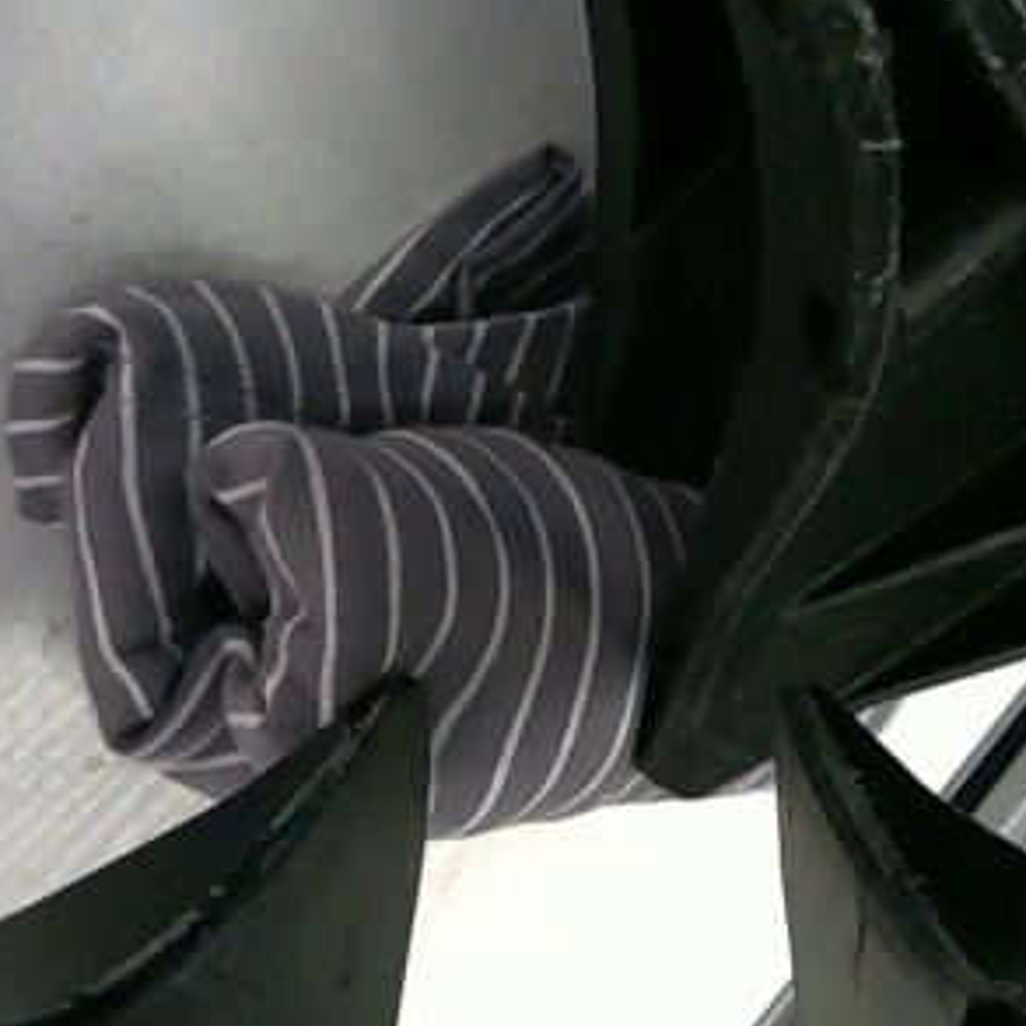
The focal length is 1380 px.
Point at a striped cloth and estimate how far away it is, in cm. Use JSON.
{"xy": [313, 498], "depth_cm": 14.1}
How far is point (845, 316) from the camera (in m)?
0.116
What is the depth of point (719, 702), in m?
0.164
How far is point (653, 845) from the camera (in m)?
0.257
